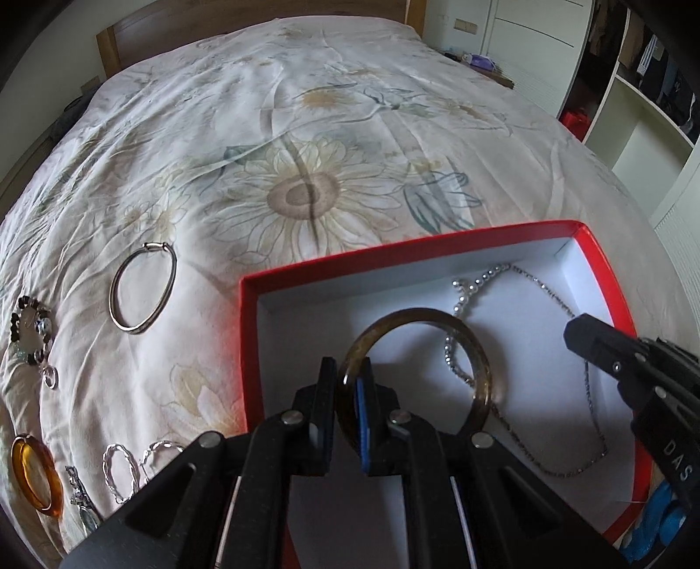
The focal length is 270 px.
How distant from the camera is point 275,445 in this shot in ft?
0.212

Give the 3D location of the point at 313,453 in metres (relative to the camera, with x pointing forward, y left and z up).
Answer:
(0.068, 0.010, -0.046)

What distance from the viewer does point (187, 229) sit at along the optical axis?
154mm

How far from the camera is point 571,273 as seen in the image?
0.138 meters

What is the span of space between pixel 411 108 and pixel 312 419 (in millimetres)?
343

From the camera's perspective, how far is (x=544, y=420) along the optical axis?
4.25 inches

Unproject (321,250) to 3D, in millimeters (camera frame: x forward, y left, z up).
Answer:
(155, 15, 26)

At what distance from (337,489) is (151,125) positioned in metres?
0.457

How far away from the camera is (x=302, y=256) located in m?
0.153

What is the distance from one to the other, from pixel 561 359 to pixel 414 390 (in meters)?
0.100

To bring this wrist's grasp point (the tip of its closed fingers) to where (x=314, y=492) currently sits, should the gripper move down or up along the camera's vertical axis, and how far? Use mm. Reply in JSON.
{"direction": "down", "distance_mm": 56}

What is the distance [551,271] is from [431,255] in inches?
4.04

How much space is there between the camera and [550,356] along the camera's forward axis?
0.123m

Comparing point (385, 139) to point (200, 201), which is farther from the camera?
point (385, 139)

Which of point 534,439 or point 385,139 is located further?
point 385,139

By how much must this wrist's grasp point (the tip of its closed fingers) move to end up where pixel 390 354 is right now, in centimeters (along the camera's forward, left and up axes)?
(-0.3, -2.2, 0.5)

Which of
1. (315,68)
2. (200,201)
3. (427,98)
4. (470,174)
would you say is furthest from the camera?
(315,68)

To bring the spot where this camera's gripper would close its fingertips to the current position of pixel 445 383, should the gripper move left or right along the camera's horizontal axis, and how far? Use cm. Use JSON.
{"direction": "right", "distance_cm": 4.8}

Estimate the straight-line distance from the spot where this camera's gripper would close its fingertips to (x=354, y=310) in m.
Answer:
0.027

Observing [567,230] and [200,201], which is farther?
[200,201]

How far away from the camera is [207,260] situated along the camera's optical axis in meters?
0.142

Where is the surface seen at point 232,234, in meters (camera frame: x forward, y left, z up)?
(0.154, 0.071, 0.038)

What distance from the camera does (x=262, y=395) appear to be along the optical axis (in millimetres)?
103

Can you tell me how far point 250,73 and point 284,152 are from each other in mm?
372

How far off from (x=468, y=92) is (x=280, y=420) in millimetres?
545

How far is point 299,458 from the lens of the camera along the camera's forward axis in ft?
0.218

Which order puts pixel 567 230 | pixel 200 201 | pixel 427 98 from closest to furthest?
pixel 567 230 < pixel 200 201 < pixel 427 98
